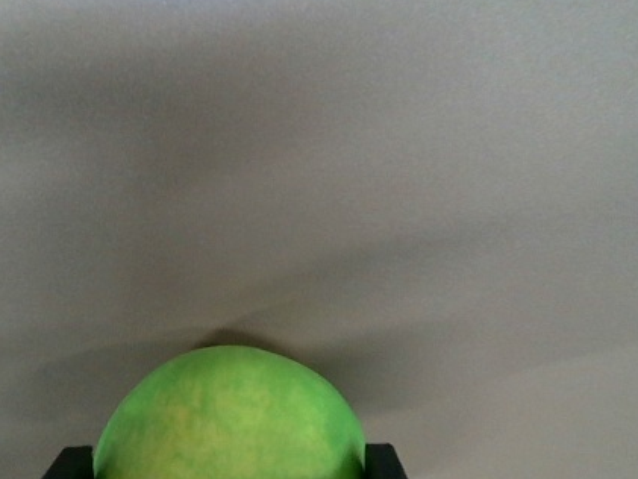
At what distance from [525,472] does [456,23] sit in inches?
6.43

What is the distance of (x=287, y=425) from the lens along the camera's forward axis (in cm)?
14.2

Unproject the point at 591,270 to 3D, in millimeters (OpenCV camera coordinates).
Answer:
(83, 10, 187)

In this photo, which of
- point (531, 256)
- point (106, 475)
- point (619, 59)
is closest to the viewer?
point (106, 475)

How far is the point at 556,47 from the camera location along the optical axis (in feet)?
0.515

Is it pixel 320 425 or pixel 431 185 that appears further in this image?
pixel 431 185

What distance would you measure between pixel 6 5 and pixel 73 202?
52mm

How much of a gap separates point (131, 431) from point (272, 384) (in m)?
0.038

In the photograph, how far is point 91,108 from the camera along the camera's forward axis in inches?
5.84

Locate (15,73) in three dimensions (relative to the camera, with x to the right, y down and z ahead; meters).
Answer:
(-0.077, -0.042, 0.142)

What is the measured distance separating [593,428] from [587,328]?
4.5 cm

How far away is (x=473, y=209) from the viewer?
174 millimetres

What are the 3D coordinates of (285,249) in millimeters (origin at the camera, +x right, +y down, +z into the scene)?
(-10, 3, 172)

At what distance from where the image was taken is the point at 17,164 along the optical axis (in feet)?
0.498

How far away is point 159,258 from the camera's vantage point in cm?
16.9

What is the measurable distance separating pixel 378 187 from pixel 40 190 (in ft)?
0.308

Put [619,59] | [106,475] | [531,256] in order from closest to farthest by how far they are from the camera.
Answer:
[106,475]
[619,59]
[531,256]

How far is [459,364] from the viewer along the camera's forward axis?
0.647 feet

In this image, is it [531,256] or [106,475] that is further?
[531,256]

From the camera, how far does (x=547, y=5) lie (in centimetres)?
15.2

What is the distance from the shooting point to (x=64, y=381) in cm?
18.3

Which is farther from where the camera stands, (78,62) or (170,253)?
(170,253)

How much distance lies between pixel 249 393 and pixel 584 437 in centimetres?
13.7
